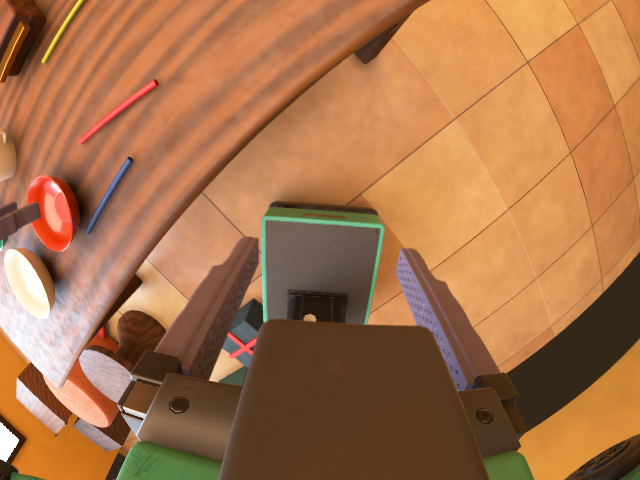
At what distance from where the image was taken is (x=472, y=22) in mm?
829

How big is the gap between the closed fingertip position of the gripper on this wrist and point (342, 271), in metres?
0.824

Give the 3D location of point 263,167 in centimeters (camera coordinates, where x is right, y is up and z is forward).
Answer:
(-21.7, 27.9, 109.3)

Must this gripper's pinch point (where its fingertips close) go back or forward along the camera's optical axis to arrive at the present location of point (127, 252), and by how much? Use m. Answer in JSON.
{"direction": "forward", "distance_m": 0.272}

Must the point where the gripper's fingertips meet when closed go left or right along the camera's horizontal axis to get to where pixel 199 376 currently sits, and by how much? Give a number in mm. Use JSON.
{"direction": "left", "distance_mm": 42}

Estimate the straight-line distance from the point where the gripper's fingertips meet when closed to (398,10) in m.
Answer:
0.351

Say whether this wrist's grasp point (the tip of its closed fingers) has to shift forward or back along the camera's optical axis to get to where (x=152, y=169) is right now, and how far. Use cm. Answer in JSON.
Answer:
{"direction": "forward", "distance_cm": 21.6}

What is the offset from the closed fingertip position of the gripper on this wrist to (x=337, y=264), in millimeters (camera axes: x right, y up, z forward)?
(53, -72, 806)

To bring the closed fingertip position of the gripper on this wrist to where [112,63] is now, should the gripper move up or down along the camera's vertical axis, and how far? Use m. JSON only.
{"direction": "up", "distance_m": 0.282}

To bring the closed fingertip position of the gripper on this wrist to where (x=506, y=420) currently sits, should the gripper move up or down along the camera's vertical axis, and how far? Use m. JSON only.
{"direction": "down", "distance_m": 0.032}

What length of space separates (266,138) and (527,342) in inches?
73.16

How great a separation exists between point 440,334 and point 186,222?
1259 millimetres

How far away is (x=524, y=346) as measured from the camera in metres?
1.456

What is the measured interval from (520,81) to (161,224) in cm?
135.7

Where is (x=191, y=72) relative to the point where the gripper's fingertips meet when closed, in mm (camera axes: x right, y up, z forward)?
(-181, 239, 163)

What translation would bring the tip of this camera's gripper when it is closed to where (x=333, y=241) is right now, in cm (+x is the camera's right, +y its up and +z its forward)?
(3.8, 0.4, 77.4)

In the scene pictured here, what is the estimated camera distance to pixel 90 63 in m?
0.312

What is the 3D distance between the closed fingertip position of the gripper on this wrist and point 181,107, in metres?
0.332

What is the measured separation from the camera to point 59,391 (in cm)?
112.5

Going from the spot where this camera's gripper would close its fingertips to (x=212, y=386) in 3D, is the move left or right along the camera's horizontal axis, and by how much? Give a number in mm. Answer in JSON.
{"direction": "left", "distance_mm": 29}
